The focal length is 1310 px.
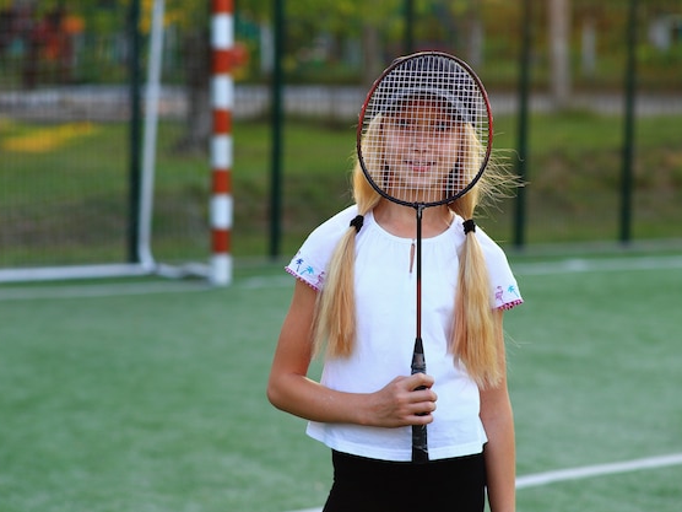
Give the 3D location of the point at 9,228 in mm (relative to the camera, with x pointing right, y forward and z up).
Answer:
(-2729, 10794, 222)

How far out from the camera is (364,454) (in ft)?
9.29

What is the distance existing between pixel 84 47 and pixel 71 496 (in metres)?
6.34

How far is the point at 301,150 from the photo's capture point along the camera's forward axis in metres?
12.1

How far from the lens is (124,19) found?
10818 mm

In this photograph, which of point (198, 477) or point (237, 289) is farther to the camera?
point (237, 289)

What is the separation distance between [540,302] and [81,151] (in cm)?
398

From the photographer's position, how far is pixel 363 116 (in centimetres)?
286

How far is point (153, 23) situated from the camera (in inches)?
409

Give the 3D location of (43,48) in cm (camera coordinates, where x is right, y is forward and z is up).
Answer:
(-237, 1044, 165)

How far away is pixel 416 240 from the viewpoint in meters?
2.84

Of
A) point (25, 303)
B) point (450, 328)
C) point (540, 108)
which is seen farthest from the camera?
point (540, 108)

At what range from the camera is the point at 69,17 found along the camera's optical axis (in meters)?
10.6

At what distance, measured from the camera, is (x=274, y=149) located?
11497 mm

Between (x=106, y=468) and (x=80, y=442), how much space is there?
44 cm

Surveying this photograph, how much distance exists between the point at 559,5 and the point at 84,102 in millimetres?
5002

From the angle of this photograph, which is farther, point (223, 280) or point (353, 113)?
point (353, 113)

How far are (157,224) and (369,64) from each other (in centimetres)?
294

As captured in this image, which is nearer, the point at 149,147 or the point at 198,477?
the point at 198,477

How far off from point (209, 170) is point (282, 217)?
1592 mm

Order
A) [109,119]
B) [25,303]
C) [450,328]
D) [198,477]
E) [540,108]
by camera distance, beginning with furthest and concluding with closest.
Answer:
[540,108] → [109,119] → [25,303] → [198,477] → [450,328]

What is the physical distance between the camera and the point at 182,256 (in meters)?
11.0

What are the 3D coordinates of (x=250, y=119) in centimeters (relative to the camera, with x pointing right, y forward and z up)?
(-84, 1226, 127)
